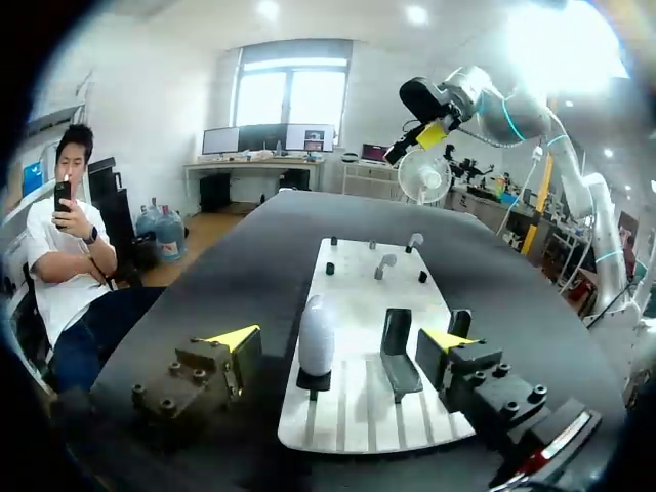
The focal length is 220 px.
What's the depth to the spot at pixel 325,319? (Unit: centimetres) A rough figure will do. Approximately 12 centimetres.
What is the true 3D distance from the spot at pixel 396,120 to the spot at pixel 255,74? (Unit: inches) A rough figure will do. Just about 84 inches.
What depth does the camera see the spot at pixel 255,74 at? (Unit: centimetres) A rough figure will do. It's 216 centimetres away.
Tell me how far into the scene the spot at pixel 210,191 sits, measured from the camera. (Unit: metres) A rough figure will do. 2.58 metres.
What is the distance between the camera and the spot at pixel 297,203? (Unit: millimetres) About 551 millimetres.
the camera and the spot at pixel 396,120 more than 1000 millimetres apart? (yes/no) Yes
